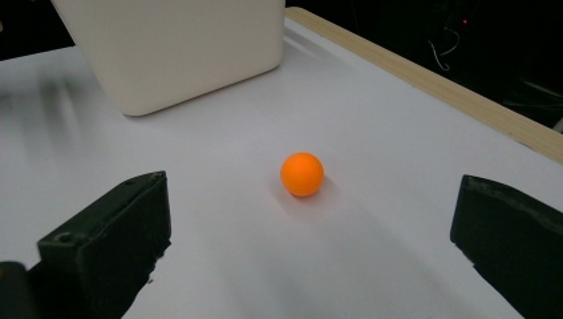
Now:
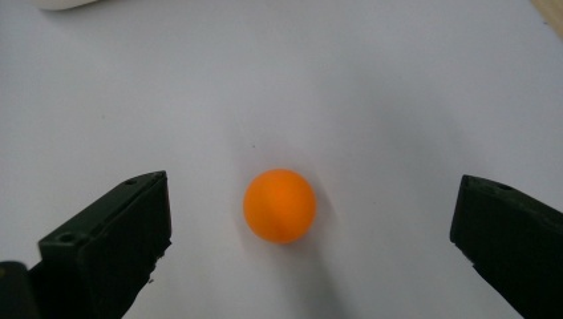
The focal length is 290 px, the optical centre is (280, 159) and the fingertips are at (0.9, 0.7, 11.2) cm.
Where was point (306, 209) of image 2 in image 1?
[317, 173]
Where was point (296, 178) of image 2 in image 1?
[311, 157]
